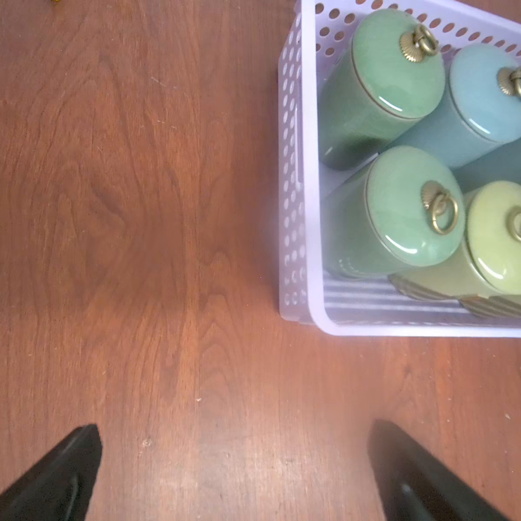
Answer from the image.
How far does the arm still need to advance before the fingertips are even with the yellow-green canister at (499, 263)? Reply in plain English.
11.8 centimetres or so.
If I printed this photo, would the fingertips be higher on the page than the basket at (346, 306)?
No.
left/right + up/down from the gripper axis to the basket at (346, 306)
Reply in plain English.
Go 9.9 centimetres right and 6.4 centimetres down.
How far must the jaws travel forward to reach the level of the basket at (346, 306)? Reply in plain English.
Around 16.0 centimetres forward.
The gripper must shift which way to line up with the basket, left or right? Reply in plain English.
Should be right.
